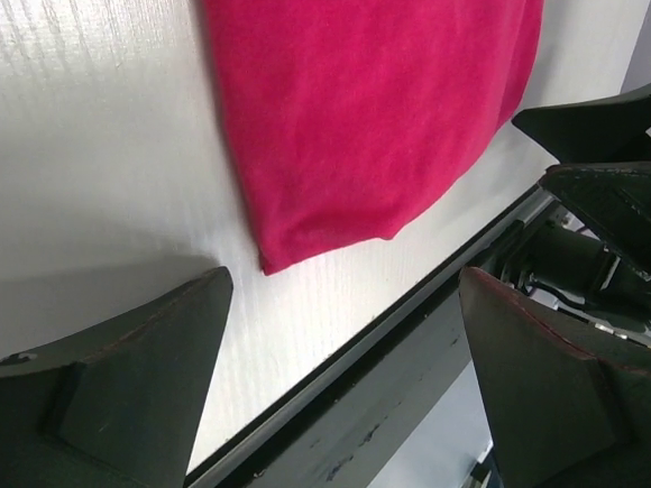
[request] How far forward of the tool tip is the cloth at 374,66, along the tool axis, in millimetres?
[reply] About 53 mm along the axis.
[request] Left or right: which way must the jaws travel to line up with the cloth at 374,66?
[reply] Confirmed: right.
